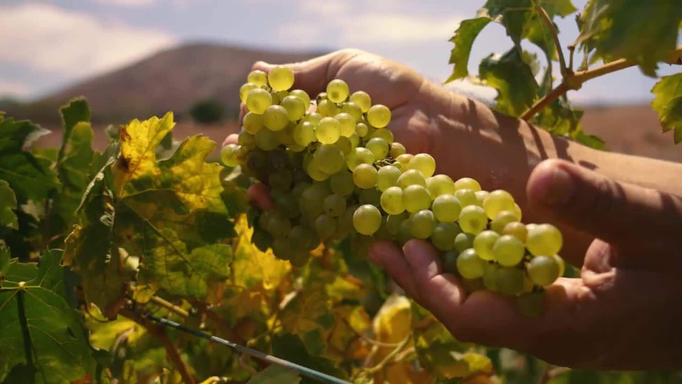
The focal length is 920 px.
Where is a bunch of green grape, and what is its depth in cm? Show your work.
Position in the image: (379, 192)
Endpoints: (245, 126), (556, 277)
Size in pixels = sqrt((556 - 245)**2 + (277 - 126)**2) = 346 px
True size ~ 18.9 cm
Distance from the camera = focal length * true size / size in pixels = 920 * 18.9 / 346 = 50.3 cm
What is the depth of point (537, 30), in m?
0.64
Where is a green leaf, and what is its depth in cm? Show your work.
Position in the image: (510, 81)
Endpoints: (495, 54), (525, 110)
Size in pixels = sqrt((525 - 495)**2 + (110 - 54)**2) = 64 px
True size ~ 4.3 cm
Distance from the camera = focal length * true size / size in pixels = 920 * 4.3 / 64 = 61.8 cm
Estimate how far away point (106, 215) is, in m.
0.51
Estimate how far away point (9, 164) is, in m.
0.58
